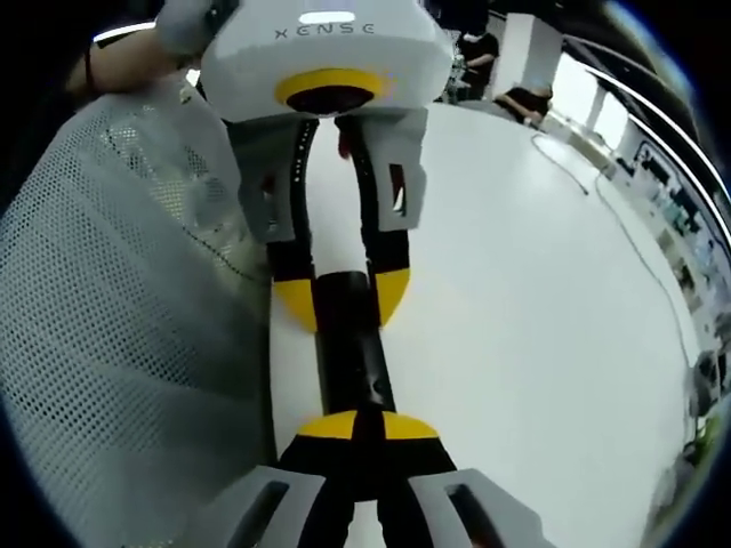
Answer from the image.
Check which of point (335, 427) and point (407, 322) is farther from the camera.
Point (407, 322).
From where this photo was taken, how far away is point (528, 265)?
About 20.8 cm.
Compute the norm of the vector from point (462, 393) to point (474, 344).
About 3.9 cm.
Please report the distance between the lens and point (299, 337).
About 16.1 cm.
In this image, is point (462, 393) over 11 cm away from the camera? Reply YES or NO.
YES.
